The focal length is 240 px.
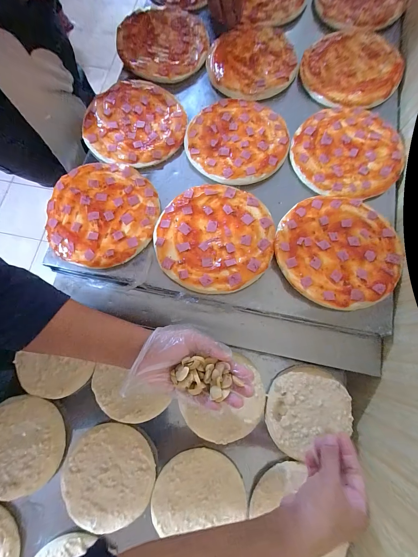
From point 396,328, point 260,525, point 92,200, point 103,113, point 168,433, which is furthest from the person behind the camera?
point 168,433

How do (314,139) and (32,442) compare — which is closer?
(32,442)

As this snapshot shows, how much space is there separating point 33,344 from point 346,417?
1.580ft

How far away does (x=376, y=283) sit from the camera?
0.388 metres

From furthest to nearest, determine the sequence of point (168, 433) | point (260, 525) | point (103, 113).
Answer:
point (168, 433)
point (103, 113)
point (260, 525)

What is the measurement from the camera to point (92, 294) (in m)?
0.453

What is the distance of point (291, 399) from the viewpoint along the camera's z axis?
0.408 m

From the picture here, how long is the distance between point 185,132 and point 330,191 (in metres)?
0.308

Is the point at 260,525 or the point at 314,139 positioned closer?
the point at 260,525

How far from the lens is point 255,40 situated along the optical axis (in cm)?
55.8

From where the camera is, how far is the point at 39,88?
45.0 centimetres

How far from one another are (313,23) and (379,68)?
0.224 m

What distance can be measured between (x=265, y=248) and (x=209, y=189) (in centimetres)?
15.2

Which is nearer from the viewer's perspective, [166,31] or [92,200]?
[92,200]

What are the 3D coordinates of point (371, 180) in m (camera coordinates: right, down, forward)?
(0.295, -0.179, 0.443)

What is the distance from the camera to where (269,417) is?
409 millimetres

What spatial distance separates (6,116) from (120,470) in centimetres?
64.6

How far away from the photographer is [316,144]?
1.556ft

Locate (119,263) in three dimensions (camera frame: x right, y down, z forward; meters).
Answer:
(-0.152, -0.025, 0.415)

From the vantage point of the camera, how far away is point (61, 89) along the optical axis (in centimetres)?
50.0

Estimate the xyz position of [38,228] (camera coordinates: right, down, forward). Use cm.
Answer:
(-104.8, -31.1, 150.0)

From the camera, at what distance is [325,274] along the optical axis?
39.8 centimetres

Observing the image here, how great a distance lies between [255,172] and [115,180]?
26.4 cm
